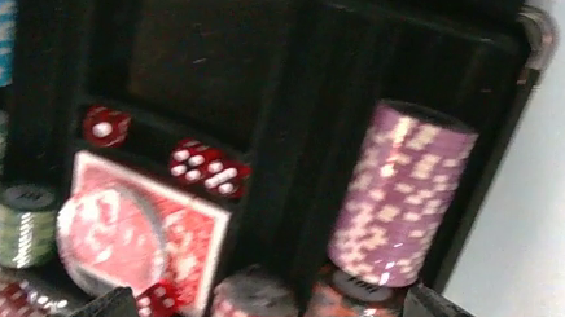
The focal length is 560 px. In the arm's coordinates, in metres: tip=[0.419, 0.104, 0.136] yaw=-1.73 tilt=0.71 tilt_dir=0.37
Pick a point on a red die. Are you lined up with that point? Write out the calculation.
Red die: pixel (106, 123)
Spot straight below the gripper: (353, 219)
Offset right in the picture ≈ -0.133 m
Offset up in the picture ≈ 0.033 m
Picture right, in the arm's axes = (cos(yaw), sin(yaw)) = (cos(-1.73), sin(-1.73)) = (-0.159, -0.987)
Picture up, in the arm's axes = (-sin(yaw), cos(yaw)) = (0.987, -0.159)
Move = offset right × picture right + offset up × picture up = -0.133 × (-0.159, -0.987) + 0.033 × (0.987, -0.159) = (0.054, 0.126) m
Goal = tip + move = (0.419, 0.104) + (0.054, 0.126) = (0.473, 0.230) m
Length of the move = √(0.054² + 0.126²) = 0.137 m
Lined up (within 0.02 m)? 0.137 ≥ 0.02, so no
